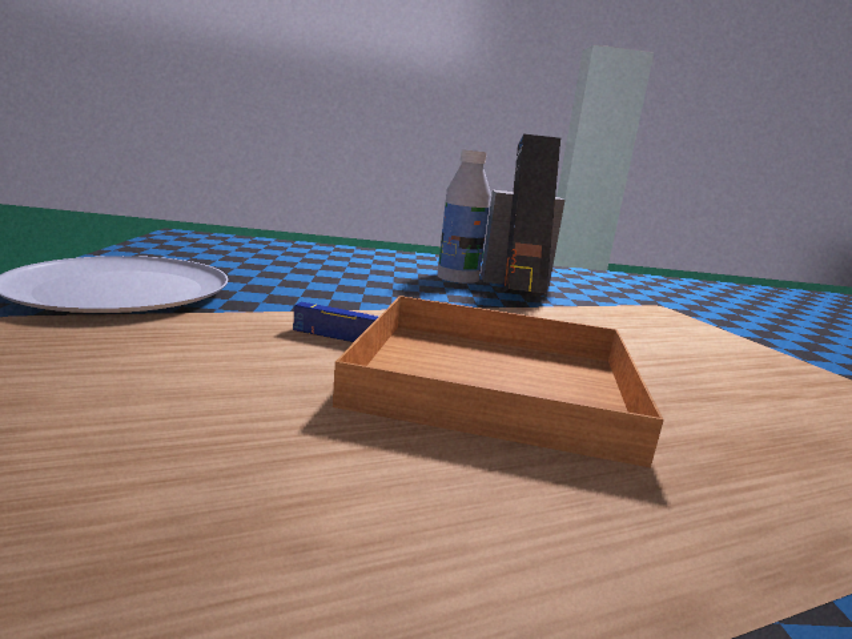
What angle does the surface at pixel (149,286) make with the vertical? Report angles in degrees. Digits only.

90

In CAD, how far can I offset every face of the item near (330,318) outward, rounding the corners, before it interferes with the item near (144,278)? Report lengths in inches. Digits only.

3.4

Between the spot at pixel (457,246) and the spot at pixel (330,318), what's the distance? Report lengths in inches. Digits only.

10.1

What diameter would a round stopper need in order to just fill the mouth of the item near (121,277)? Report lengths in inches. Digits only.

6.8

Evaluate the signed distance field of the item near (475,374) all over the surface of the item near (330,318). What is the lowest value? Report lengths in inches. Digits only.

0.2

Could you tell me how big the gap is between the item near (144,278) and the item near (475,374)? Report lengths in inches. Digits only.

6.2

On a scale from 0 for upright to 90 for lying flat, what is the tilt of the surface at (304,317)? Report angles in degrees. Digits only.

0

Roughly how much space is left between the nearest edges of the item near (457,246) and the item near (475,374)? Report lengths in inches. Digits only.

7.8

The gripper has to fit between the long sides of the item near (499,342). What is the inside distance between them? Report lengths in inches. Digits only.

5.9

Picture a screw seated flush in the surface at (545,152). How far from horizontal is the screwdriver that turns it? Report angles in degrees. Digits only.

22

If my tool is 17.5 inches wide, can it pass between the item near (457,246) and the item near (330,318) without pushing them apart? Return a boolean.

False

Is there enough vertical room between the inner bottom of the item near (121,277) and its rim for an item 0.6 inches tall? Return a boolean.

False

